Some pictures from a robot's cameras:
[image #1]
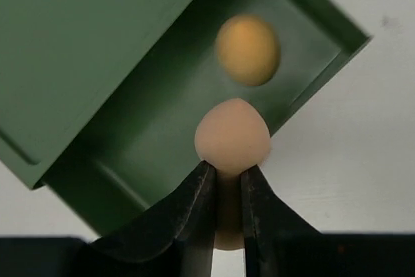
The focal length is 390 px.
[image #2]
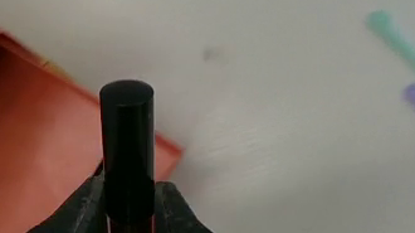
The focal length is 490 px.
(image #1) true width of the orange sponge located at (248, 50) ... 3.8cm
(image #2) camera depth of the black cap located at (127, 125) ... 11.8cm
